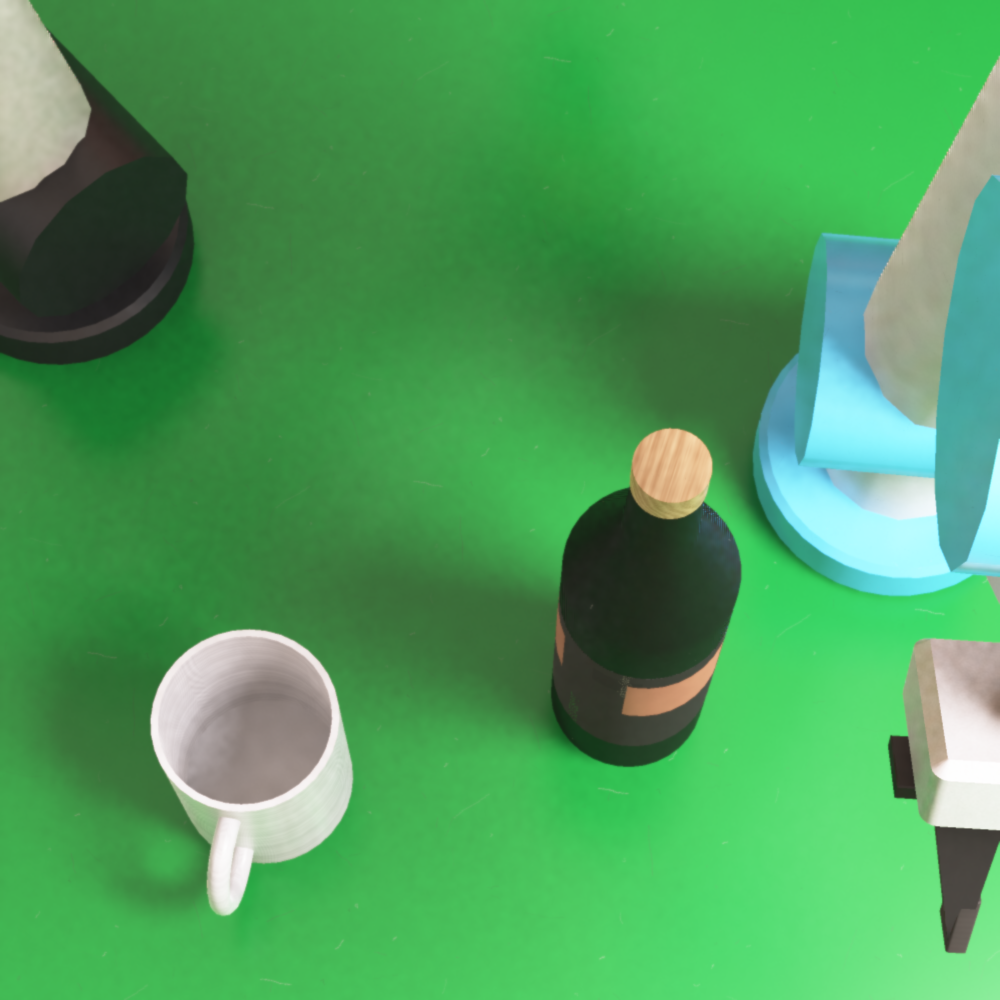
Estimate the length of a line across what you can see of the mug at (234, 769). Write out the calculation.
Physical size ≈ 7.9 cm
Opposite edges: (175, 791), (343, 731)
Size in pixels = √((343 - 175)² + (791 - 731)²) = 178 px
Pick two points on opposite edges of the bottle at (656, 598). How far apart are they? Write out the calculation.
Physical size ≈ 7.4 cm
Opposite edges: (559, 589), (734, 606)
Size in pixels = √((734 - 559)² + (606 - 589)²) = 176 px
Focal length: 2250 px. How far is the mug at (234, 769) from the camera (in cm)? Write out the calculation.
Distance = focal length · physical size / size in pixels = 2250 · 7.9 / 178 = 99.9 cm
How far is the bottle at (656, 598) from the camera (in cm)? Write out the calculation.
Distance = focal length · physical size / size in pixels = 2250 · 7.4 / 176 = 94.6 cm
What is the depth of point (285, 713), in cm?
111.3
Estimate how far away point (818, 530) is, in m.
1.117
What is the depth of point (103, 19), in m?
1.264
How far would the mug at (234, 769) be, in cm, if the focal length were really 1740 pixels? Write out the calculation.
Distance = focal length · physical size / size in pixels = 1740 · 7.9 / 178 = 77.2 cm
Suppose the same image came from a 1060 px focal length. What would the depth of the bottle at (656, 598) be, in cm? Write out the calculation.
Distance = focal length · physical size / size in pixels = 1060 · 7.4 / 176 = 44.6 cm
